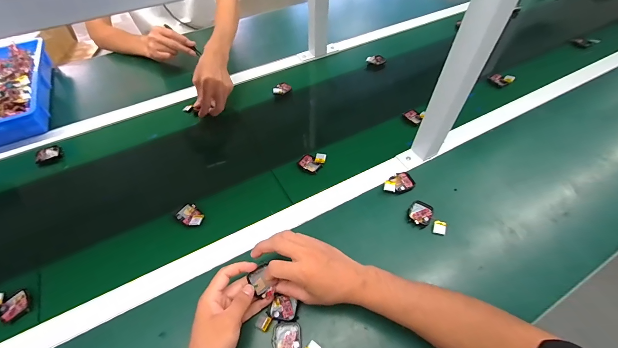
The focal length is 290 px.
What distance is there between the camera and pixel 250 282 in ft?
1.317

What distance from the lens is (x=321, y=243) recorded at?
1.319ft

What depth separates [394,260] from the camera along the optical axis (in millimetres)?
458

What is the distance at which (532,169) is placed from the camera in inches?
21.77

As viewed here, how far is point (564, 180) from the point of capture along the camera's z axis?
53.9 centimetres

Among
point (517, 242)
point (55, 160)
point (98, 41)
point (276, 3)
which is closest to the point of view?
point (517, 242)

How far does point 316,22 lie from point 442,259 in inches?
23.99

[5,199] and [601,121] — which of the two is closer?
[601,121]

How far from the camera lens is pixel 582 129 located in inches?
24.99

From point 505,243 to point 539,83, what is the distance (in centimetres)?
86.8

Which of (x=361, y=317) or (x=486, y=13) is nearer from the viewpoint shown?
(x=486, y=13)

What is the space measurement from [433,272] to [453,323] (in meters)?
0.116

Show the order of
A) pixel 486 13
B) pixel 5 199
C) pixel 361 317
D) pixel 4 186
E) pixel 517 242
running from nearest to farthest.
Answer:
pixel 486 13 < pixel 361 317 < pixel 517 242 < pixel 5 199 < pixel 4 186

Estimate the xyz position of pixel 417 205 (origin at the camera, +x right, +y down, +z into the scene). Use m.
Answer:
(0.191, 0.056, 0.509)

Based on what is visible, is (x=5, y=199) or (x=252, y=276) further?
(x=5, y=199)

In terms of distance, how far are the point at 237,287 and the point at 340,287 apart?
5.69 inches

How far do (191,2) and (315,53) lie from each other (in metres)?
0.444

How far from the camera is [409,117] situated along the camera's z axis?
64.7cm

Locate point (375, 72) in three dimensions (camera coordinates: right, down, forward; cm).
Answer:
(18.0, -27.4, 78.0)

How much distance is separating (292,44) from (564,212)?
5.061 feet

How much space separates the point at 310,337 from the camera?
1.303 feet

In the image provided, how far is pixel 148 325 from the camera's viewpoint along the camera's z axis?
0.410 meters

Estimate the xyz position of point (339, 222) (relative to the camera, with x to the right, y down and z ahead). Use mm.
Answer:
(53, 85, 502)
